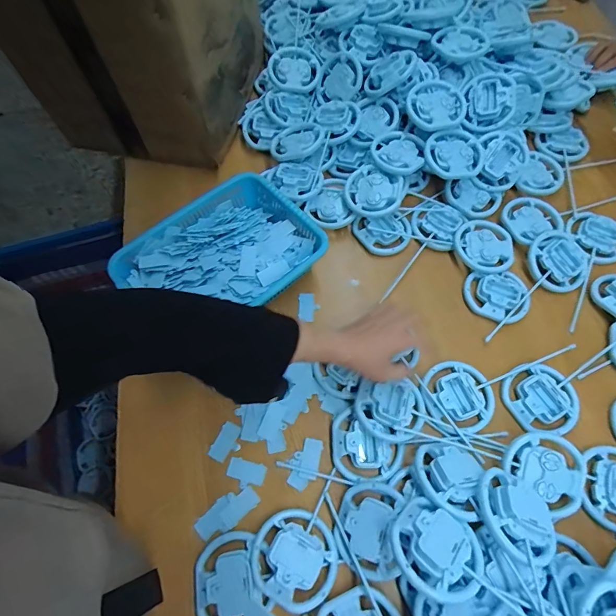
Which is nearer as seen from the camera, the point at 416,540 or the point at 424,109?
the point at 416,540

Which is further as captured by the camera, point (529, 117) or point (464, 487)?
point (529, 117)

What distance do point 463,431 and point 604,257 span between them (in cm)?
42.6

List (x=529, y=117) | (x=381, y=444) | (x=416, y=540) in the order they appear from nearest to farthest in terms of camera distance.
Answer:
(x=416, y=540)
(x=381, y=444)
(x=529, y=117)

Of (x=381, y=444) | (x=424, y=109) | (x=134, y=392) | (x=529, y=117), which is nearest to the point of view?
(x=381, y=444)

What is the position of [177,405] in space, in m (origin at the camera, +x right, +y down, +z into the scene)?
(-0.196, 0.147, 0.564)

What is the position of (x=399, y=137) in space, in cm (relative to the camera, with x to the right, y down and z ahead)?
(17.3, -32.2, 70.5)

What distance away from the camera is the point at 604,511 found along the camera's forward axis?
1.596 feet

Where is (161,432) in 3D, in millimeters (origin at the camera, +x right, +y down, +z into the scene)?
(-218, 185, 554)

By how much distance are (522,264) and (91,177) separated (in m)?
1.909

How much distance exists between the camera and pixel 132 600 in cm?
36.9

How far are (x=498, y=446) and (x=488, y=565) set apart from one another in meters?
0.147

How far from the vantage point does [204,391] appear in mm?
565

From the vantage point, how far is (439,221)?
0.675 m

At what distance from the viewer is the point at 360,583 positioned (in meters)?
0.459

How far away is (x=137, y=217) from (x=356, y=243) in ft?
1.600

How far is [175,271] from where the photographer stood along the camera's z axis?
1.935ft

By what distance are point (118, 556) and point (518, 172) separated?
0.831 metres

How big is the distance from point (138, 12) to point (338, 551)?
76.4 cm

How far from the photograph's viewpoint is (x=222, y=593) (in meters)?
0.445

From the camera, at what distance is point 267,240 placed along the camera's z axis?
62.3 cm

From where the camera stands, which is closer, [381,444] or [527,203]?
[381,444]

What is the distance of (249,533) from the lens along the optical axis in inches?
19.01
